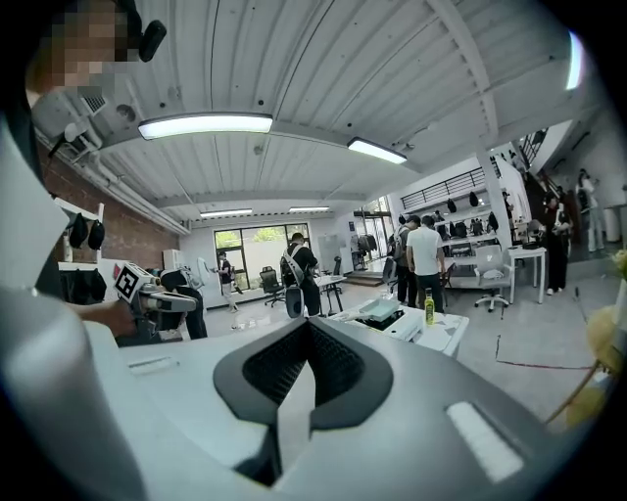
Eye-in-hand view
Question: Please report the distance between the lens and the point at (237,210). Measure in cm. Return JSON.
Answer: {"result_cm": 316.3}

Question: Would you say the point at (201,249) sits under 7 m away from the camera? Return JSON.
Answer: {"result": true}

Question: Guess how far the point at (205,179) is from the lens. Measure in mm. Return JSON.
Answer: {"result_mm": 2194}

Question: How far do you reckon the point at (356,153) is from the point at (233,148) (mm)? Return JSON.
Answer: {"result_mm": 1980}

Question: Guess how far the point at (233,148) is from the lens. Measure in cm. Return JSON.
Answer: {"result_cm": 169.9}

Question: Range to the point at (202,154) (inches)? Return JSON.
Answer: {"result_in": 62.8}

